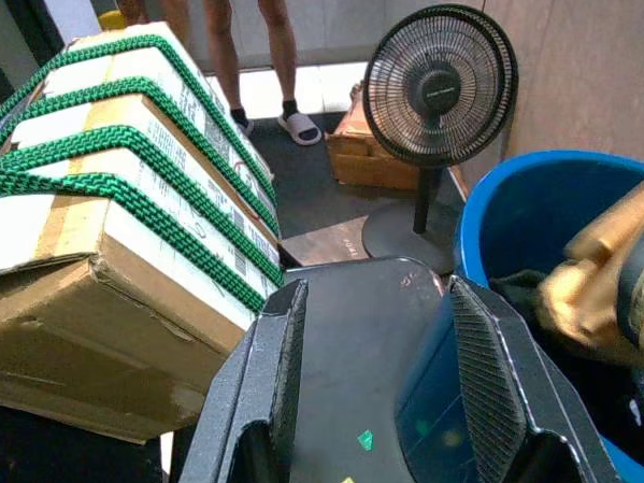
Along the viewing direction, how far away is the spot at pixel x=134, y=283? Its depth is about 18.5 cm.
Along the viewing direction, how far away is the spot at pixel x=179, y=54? Its depth is about 31.2 cm.
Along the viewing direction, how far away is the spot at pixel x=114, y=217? Its depth is about 18.9 cm.
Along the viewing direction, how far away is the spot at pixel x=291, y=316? Its depth is about 9.0 cm.
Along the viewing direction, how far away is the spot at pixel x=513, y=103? Its depth is about 91.0 cm.
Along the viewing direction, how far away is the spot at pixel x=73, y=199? Its depth is about 19.0 cm.
